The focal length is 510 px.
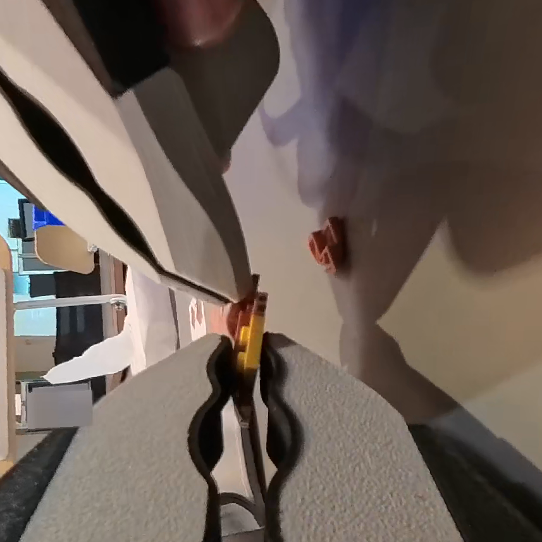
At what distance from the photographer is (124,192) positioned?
0.387 ft

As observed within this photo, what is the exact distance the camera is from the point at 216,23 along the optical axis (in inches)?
4.47

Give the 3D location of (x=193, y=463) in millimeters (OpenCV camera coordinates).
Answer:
(-13, 33, 79)

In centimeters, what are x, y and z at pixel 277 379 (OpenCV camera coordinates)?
(0.1, 2.4, 10.5)

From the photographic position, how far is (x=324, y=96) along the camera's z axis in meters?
0.176

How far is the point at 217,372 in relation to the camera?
0.369ft

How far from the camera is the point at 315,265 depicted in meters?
0.173

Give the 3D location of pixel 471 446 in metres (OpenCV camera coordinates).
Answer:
(0.041, 0.037, 0.102)

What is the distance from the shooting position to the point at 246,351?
0.378ft

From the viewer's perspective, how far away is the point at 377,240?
0.463 ft

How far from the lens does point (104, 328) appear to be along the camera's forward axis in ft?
7.768

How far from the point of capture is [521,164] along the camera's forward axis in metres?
0.100
